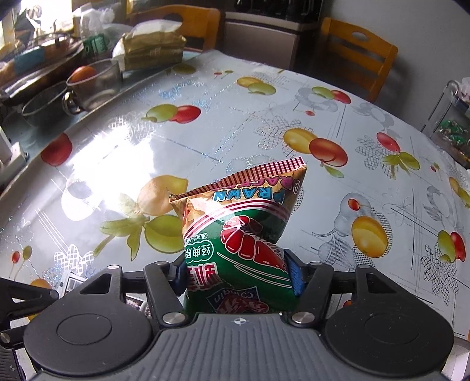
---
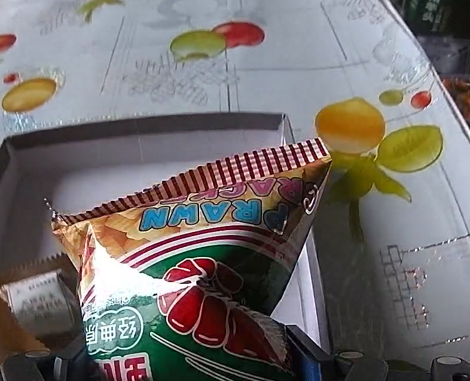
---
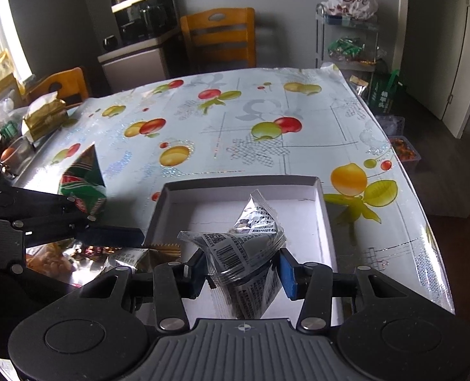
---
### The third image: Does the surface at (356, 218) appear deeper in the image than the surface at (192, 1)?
Nope

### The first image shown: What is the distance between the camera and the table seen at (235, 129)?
31.1 cm

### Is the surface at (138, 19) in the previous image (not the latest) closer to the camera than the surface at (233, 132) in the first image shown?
Nope

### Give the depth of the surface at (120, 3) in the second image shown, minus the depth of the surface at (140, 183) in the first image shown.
24.0 cm

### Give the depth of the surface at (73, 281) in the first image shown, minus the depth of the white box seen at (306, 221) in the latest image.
-10.6 cm

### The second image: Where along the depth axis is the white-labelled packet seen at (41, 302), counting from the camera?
19.8 cm

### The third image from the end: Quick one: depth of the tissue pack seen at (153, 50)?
38.7 cm

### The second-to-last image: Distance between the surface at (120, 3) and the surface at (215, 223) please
44.9 cm

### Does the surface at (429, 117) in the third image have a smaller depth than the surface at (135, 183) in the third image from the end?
Nope

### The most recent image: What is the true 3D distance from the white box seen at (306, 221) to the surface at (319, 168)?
9.8 cm

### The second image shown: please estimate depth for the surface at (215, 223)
12.0 cm

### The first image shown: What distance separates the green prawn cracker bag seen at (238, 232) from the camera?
10.6 cm

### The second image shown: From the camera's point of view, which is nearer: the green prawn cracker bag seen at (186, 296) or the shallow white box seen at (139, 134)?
The green prawn cracker bag

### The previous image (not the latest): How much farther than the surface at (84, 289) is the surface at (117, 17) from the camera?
33.9 cm

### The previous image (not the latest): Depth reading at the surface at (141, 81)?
37.4 cm

